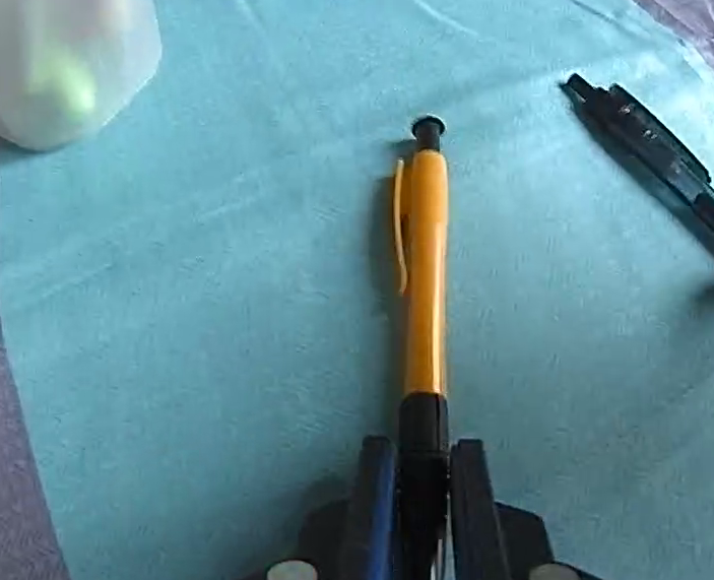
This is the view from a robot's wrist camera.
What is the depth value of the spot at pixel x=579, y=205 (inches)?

approximately 6.5 in

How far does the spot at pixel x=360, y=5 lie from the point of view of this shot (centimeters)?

approximately 21.3 cm

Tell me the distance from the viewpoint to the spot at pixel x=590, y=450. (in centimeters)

approximately 13.1 cm

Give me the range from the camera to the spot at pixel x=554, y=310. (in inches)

approximately 5.9 in

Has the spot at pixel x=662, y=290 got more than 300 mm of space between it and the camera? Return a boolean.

false

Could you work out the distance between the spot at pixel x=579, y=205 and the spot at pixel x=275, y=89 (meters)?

approximately 0.098 m

